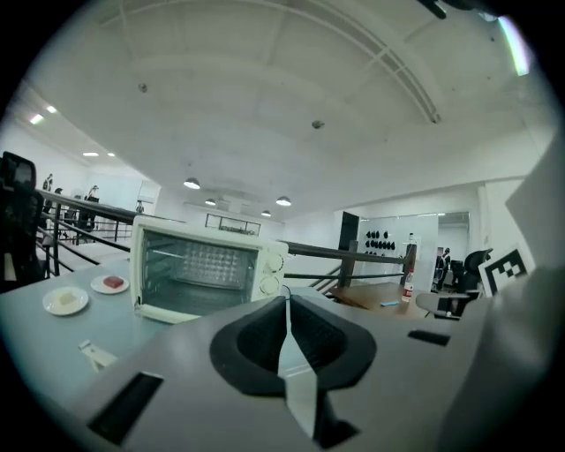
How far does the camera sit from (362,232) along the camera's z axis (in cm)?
424.8

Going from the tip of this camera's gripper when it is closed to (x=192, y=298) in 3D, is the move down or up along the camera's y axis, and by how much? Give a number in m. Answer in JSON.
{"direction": "down", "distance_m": 0.174}

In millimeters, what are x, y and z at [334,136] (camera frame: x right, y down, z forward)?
(1089, -2085, 2507)

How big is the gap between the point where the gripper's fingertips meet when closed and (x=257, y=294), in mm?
258

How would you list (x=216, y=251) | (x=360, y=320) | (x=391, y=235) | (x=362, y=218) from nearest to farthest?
1. (x=360, y=320)
2. (x=216, y=251)
3. (x=391, y=235)
4. (x=362, y=218)

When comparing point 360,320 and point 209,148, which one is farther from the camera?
point 209,148

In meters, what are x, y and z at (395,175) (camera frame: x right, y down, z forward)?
(2.094, -1.039, 1.987)

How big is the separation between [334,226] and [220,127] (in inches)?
158.94

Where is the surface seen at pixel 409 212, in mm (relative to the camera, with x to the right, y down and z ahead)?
(3626, -520, 3049)

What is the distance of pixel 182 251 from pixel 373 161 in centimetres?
345.3

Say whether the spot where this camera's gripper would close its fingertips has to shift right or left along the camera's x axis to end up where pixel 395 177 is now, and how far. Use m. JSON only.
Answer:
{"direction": "right", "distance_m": 2.080}

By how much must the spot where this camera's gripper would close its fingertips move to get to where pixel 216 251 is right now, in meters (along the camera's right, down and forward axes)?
(-0.286, 0.033, 0.395)

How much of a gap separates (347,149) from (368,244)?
123.03 inches

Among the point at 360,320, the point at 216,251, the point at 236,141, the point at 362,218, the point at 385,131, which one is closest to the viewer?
the point at 360,320

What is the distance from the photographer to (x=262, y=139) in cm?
288.4

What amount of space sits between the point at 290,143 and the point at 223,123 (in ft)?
5.348

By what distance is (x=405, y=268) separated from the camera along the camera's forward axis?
1.487 m

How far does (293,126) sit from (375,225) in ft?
12.834

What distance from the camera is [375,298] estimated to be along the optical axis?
0.727 metres

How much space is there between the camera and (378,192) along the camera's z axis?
91.54 inches

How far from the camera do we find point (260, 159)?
3548mm

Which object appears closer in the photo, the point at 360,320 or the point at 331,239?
the point at 360,320

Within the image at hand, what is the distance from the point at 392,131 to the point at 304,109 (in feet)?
6.148

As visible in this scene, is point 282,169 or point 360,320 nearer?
point 360,320

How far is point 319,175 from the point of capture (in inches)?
152.97

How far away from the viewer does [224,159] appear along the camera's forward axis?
11.711ft

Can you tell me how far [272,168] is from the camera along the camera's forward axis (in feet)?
12.699
